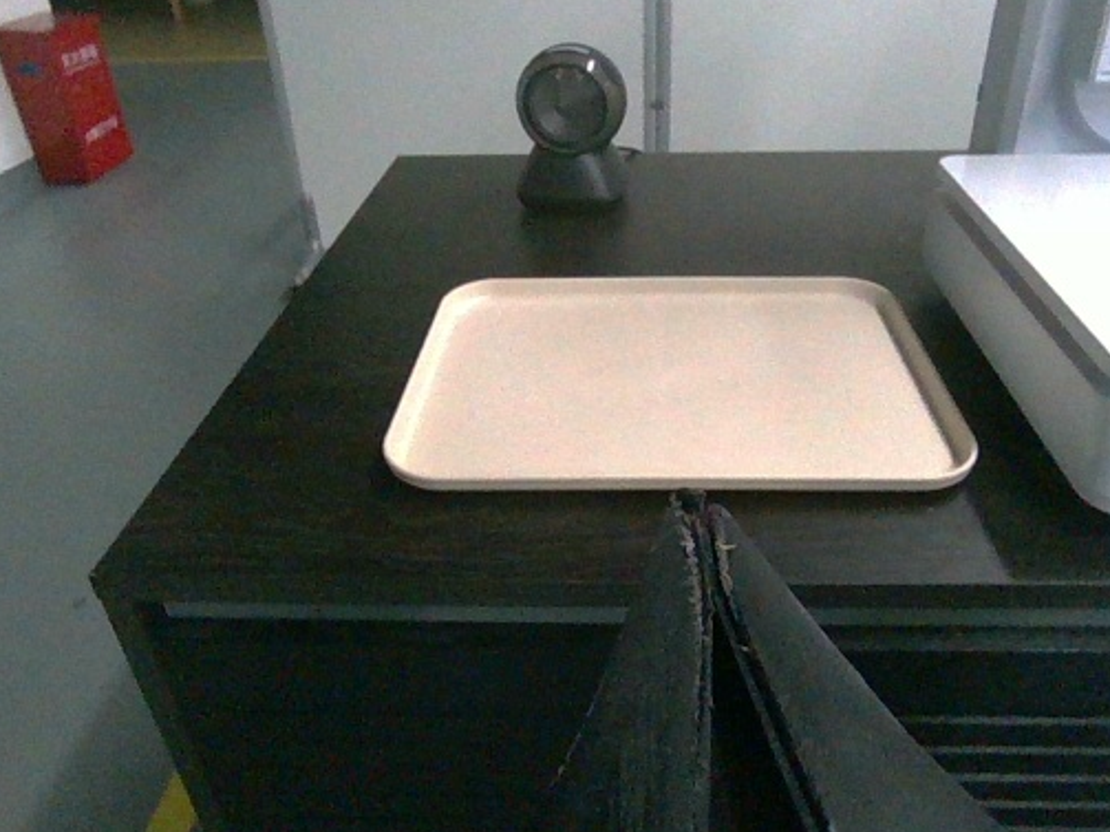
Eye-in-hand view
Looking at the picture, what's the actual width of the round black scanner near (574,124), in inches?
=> Edge to edge, the round black scanner near (574,124) spans 3.2 in.
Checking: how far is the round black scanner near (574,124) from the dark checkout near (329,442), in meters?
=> Taking depth into account, the round black scanner near (574,124) and the dark checkout near (329,442) are 0.373 m apart.
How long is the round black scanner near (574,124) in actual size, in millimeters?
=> Based on the photo, the length of the round black scanner near (574,124) is estimated at 133 mm.
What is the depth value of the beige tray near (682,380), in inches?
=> Relative to the camera, the beige tray near (682,380) sits at a depth of 20.8 in.
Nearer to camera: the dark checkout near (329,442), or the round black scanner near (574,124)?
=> Between the dark checkout near (329,442) and the round black scanner near (574,124), the one that comes first in depth is the dark checkout.
